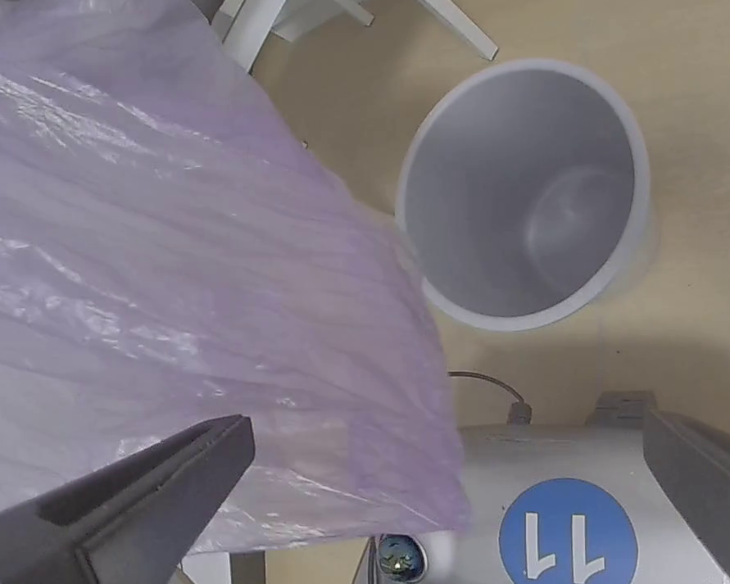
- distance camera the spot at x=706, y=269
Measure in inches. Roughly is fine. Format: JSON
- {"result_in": 15}
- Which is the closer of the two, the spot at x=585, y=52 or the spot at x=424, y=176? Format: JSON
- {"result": "spot at x=424, y=176"}
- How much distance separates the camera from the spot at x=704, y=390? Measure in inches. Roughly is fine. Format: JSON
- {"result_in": 15}
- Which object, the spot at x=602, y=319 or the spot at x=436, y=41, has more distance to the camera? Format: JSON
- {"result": "spot at x=436, y=41"}
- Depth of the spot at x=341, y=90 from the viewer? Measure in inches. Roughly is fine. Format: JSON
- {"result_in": 34}
